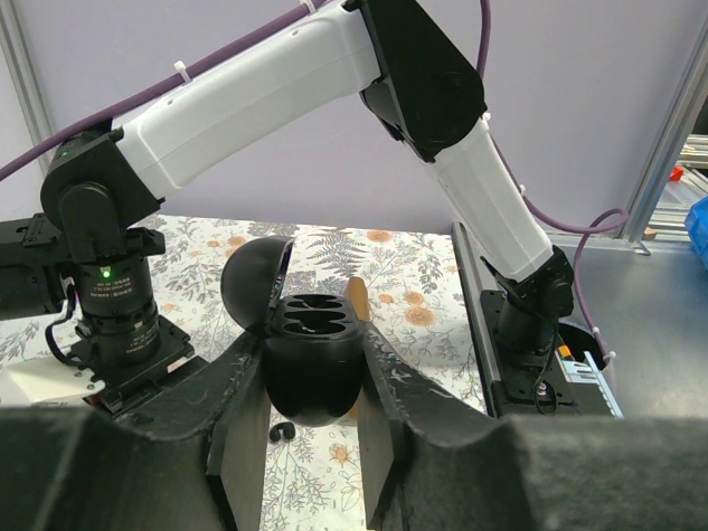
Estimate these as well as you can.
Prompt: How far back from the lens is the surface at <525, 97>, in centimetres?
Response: 75.6 cm

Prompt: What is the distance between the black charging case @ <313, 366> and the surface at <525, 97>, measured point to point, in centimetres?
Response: 75.7 cm

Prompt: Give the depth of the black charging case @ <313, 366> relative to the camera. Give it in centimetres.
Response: 10.7 cm

